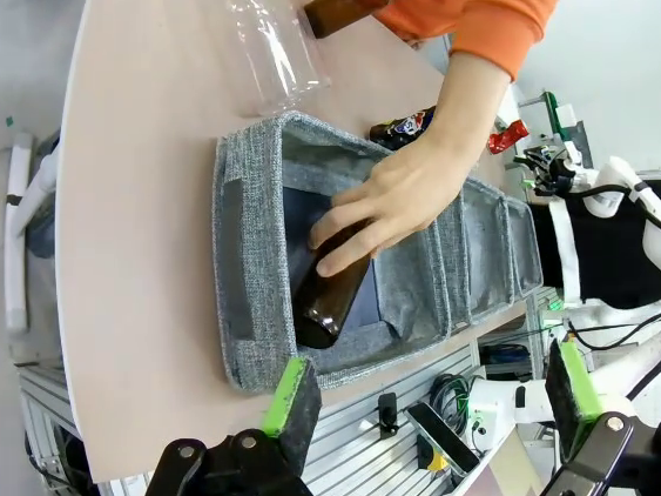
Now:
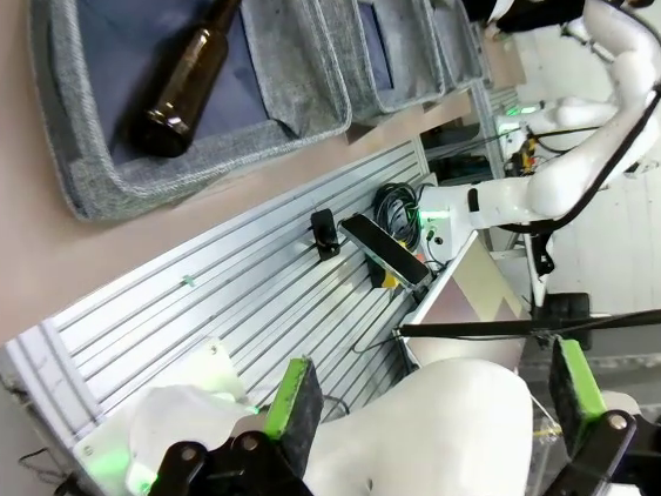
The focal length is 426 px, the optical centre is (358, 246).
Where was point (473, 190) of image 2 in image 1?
[521, 388]
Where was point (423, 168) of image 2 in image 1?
[475, 360]
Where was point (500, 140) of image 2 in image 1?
[543, 334]
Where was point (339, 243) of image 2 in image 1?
[399, 425]
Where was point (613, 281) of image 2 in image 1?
hidden
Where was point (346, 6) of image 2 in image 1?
[456, 231]
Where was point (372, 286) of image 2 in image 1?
[418, 467]
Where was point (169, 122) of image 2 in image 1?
[324, 321]
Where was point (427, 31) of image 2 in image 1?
[506, 245]
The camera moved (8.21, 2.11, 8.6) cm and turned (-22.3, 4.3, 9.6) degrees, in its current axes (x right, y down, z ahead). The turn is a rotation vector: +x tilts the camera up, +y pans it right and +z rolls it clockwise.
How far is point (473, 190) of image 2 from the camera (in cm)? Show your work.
Match in image 1: (521, 388)
Lens distortion: too large to triangulate
Estimated depth ≈ 97.1 cm
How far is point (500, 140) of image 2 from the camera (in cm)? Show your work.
Match in image 1: (543, 334)
Lens distortion: too large to triangulate
Estimated depth ≈ 193.1 cm
